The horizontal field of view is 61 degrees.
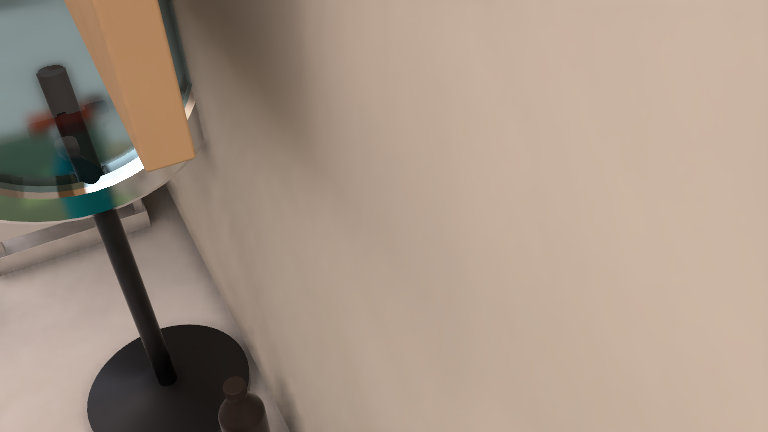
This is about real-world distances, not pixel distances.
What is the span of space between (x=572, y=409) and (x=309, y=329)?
0.383 metres

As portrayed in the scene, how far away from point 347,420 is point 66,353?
2.246 ft

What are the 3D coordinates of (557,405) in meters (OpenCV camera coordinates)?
(0.066, 0.072, 0.246)

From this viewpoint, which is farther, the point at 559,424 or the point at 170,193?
the point at 170,193

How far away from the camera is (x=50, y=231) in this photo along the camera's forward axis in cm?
123.6

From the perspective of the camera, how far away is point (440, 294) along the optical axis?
0.309 metres

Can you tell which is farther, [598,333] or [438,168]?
[438,168]

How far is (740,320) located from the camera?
157 millimetres

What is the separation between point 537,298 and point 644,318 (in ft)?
0.167

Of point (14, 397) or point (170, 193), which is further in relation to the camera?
point (170, 193)

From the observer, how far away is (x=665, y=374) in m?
0.187

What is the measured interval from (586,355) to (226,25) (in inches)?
15.26

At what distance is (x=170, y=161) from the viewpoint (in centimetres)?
32.7

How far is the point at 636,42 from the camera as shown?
0.515ft

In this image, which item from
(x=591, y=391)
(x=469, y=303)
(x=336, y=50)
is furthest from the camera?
(x=336, y=50)

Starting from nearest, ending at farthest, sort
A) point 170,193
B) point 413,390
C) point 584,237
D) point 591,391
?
1. point 584,237
2. point 591,391
3. point 413,390
4. point 170,193

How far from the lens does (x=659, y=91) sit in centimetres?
15.6

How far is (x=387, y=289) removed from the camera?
372 mm

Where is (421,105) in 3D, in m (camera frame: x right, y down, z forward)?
(0.015, -0.045, 0.263)

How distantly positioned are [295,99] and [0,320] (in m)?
0.967

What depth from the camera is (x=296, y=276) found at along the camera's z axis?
0.569m

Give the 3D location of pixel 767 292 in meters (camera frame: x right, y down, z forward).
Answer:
(0.087, 0.017, 0.147)

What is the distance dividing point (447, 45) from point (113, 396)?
914 mm
